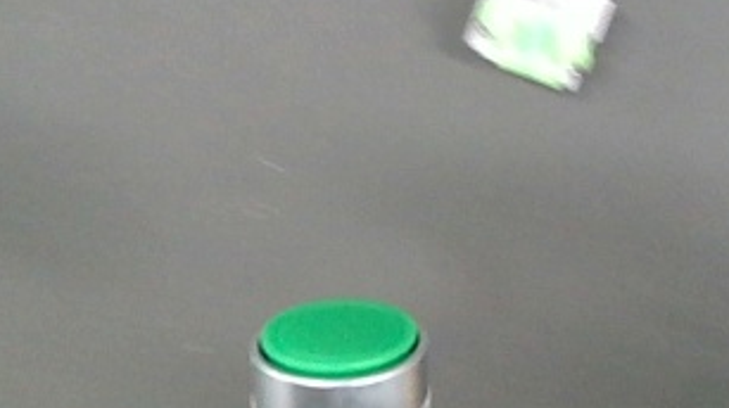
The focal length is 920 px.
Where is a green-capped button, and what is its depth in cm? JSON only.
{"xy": [333, 340], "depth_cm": 13.7}
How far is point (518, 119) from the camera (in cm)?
34.0
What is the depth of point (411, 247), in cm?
35.7
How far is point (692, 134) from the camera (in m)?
0.336
